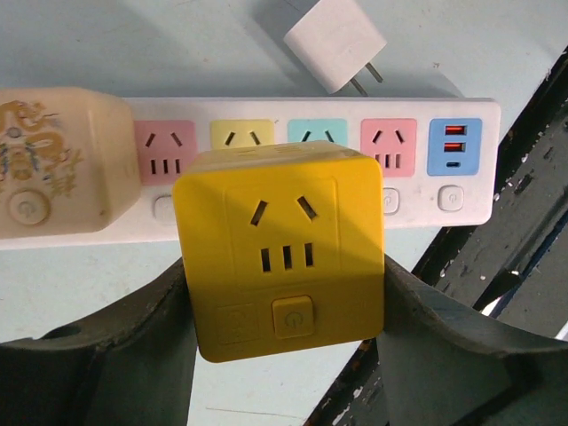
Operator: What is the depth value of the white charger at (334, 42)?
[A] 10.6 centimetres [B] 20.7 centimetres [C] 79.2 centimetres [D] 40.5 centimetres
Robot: B
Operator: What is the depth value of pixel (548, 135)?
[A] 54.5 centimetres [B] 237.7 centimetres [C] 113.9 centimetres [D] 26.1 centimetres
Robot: D
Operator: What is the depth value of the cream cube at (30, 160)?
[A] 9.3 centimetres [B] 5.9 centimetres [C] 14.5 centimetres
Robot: C
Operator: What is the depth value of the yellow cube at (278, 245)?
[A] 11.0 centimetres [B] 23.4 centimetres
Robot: A
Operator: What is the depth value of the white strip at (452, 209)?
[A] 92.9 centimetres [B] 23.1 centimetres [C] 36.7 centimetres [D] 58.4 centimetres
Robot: B
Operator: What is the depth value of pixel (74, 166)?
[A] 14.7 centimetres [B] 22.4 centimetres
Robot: A
